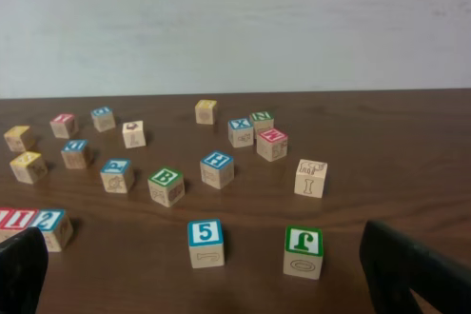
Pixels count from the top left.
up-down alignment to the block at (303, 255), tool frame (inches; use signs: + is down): +4.7
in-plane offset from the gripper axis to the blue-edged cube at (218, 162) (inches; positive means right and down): (+0.9, +4.1)
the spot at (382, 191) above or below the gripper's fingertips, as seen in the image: above
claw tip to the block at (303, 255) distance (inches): 7.4
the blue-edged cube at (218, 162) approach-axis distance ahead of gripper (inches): 10.0
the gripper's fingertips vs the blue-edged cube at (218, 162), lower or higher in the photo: lower
